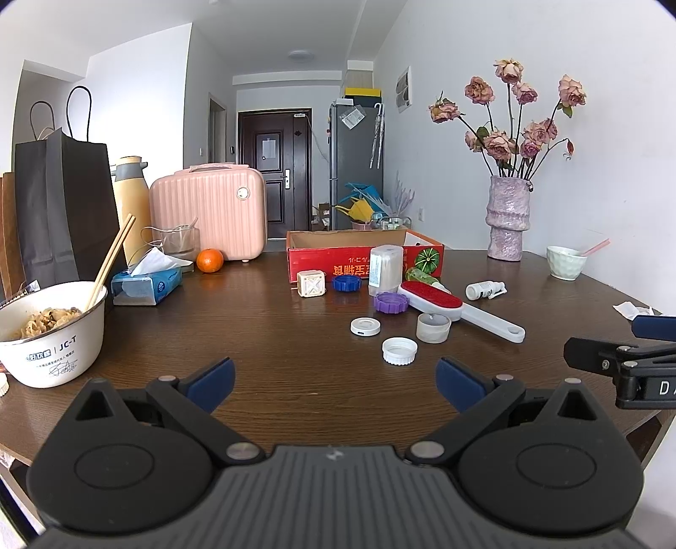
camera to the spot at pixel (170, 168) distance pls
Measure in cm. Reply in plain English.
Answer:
From where the picture was taken, the spot at pixel (170, 168) is about 251cm away.
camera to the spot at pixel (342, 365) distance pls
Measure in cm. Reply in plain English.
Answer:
From where the picture was taken, the spot at pixel (342, 365) is about 34cm away.
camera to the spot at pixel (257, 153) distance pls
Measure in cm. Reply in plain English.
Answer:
From where the picture was taken, the spot at pixel (257, 153) is about 450cm away.
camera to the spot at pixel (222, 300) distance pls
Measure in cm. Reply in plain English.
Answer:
From where the picture was taken, the spot at pixel (222, 300) is about 53cm away.
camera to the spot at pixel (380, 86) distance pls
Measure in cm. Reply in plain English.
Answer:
From where the picture was taken, the spot at pixel (380, 86) is about 300cm away.
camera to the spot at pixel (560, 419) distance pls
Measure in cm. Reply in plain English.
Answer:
From where the picture was taken, the spot at pixel (560, 419) is about 6cm away.
